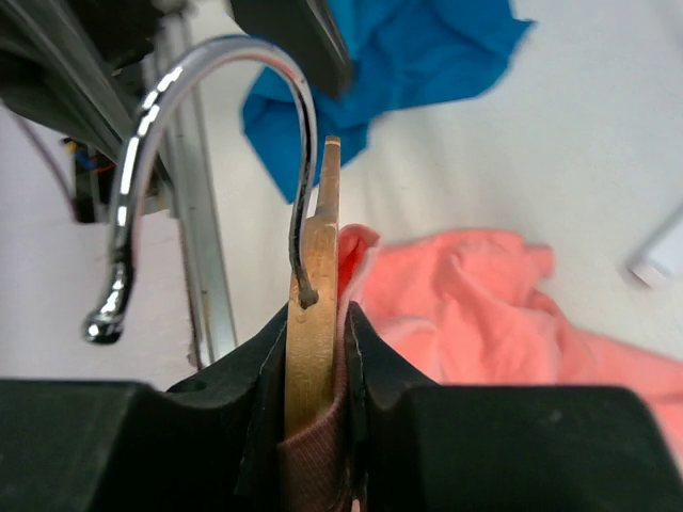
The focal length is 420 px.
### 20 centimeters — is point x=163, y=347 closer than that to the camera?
No

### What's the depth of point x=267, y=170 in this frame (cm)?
I'd estimate 46.5 centimeters.

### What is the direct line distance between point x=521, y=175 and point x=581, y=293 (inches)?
Close to 5.3 inches.

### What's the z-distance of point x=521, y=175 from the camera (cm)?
43.6 centimeters or so.

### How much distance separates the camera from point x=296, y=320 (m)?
I'd estimate 0.107 meters.

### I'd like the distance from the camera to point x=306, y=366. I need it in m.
The camera is 0.098 meters from point x=306, y=366.

